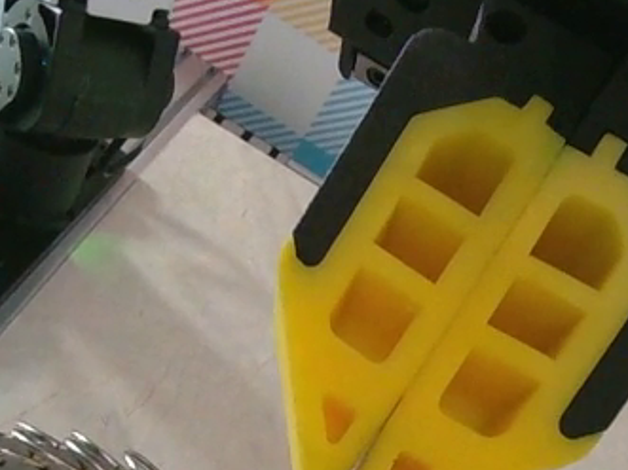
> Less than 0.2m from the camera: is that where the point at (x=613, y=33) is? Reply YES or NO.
YES
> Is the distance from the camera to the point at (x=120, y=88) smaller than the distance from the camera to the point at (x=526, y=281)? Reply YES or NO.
NO
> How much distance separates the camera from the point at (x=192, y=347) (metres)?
The depth is 0.447m.
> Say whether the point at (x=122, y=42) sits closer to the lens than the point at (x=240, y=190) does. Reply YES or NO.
YES
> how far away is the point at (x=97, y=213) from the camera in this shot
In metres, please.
About 0.493m.
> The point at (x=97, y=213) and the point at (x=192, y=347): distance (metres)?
Around 0.117m.
